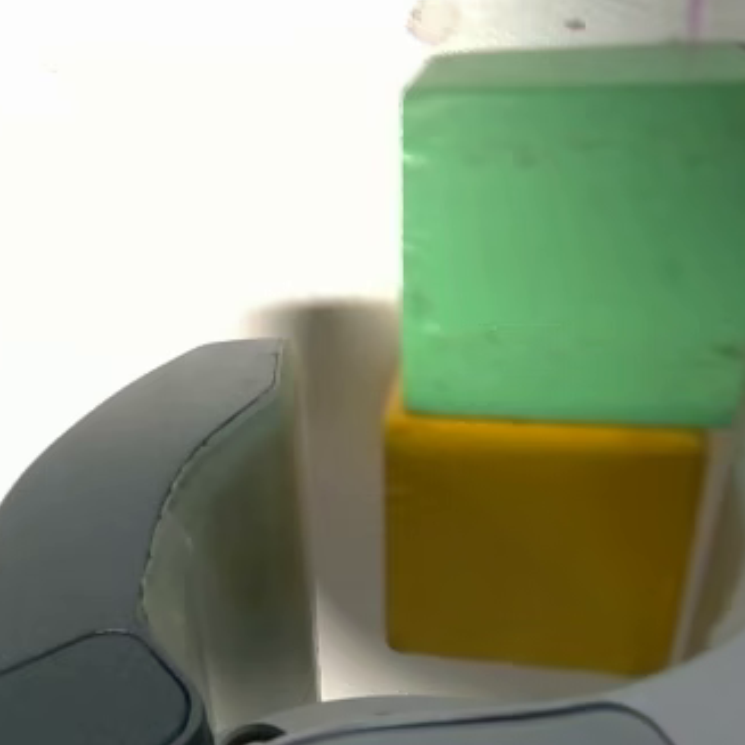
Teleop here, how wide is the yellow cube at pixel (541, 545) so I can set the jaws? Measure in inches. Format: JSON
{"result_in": 1.6}
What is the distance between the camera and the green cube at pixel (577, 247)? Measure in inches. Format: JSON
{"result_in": 4.1}
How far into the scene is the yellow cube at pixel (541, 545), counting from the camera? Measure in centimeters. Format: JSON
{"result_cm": 11.8}
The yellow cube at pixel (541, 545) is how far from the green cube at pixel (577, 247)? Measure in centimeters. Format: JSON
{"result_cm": 3.9}
